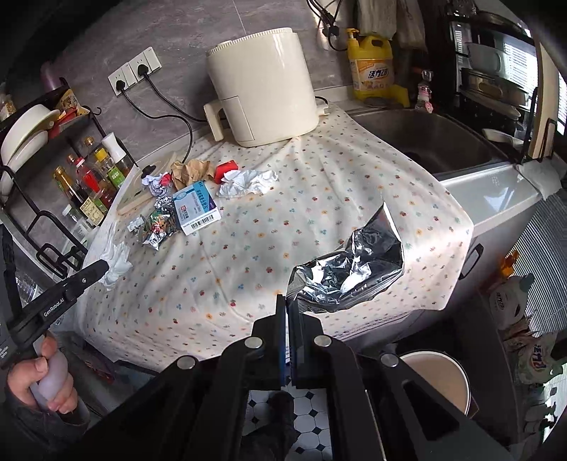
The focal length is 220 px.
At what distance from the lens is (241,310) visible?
0.235m

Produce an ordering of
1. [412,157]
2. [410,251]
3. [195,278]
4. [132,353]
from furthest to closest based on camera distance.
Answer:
[412,157], [132,353], [195,278], [410,251]

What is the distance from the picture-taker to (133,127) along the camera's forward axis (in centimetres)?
51.7

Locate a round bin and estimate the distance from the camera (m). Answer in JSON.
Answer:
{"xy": [439, 376], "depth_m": 0.318}

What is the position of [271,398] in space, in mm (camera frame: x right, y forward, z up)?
(-61, 894, -782)

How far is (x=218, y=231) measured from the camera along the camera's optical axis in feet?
1.026

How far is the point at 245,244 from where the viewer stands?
0.932ft

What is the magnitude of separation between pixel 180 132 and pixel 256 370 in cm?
73.1

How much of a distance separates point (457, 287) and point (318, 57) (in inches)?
30.13

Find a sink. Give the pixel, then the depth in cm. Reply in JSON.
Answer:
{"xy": [436, 138], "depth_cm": 45.2}

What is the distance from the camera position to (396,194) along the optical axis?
0.259 metres

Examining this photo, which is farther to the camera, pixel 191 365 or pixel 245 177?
pixel 245 177

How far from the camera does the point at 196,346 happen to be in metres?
0.297

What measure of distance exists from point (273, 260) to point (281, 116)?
1.023 feet

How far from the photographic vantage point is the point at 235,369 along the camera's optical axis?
6.0 cm

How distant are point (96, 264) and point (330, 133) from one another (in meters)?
0.462

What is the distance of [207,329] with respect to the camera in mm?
253

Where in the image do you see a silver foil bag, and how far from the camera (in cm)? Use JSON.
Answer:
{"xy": [354, 269], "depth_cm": 11.5}

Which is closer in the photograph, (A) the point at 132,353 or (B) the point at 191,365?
(B) the point at 191,365

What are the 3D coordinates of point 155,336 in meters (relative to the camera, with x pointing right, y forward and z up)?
(-0.189, 0.261, -0.138)
